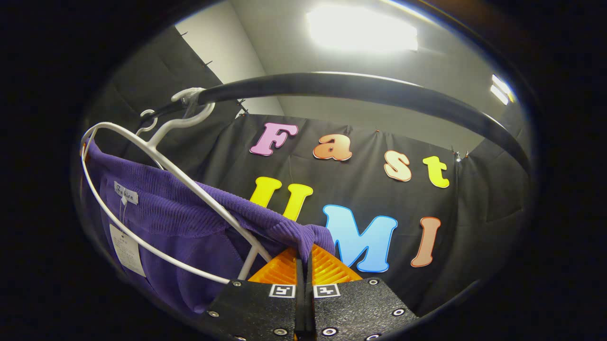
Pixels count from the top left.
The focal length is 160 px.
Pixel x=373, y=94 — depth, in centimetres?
6.5 cm
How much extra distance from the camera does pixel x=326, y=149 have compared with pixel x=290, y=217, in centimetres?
23.0 cm
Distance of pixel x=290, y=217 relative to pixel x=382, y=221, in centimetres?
42.6 cm
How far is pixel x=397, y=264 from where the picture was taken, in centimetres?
45.9 cm
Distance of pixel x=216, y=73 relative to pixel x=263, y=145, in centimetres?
103.0 cm
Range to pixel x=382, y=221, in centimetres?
58.8 cm
